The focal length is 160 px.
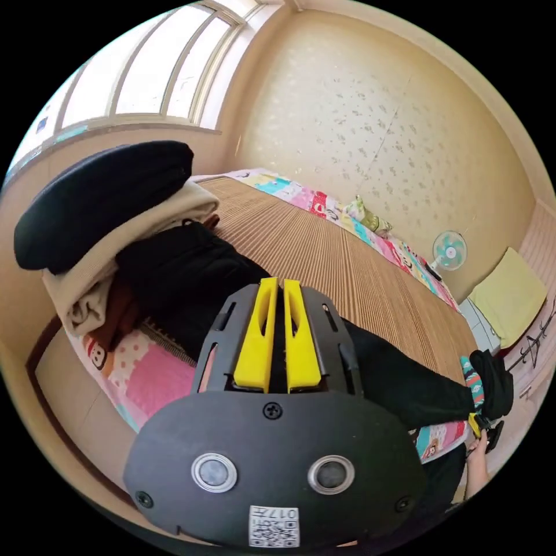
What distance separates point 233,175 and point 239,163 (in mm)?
852

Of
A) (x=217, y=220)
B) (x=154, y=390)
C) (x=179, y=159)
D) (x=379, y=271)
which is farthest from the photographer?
(x=379, y=271)

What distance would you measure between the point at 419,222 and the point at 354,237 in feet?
4.144

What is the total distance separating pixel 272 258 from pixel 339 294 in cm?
21.4

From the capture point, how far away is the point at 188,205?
27.4cm

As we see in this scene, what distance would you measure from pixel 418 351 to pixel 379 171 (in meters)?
1.646

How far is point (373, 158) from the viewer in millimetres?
1158

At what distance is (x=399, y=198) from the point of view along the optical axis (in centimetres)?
128.9

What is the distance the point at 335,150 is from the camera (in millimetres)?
1228

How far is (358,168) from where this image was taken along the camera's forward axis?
4.153 feet

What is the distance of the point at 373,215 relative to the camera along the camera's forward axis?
4.368 feet

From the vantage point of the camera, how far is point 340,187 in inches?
56.26

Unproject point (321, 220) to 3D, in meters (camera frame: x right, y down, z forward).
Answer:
(0.238, -0.353, 0.862)

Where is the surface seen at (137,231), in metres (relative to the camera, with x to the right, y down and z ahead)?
(-0.225, -0.083, 0.194)

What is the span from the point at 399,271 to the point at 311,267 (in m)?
0.723

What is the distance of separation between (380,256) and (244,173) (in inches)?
45.52

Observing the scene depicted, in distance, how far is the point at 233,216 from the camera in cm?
54.5

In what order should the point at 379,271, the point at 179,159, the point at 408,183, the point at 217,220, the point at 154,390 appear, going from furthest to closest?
the point at 408,183, the point at 379,271, the point at 217,220, the point at 179,159, the point at 154,390

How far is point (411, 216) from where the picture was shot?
4.424ft

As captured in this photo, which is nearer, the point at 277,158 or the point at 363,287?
the point at 363,287

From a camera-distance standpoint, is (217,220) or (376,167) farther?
(376,167)

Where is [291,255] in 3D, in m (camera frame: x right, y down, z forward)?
(0.038, -0.087, 0.497)

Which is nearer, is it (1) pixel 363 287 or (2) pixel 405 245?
(1) pixel 363 287
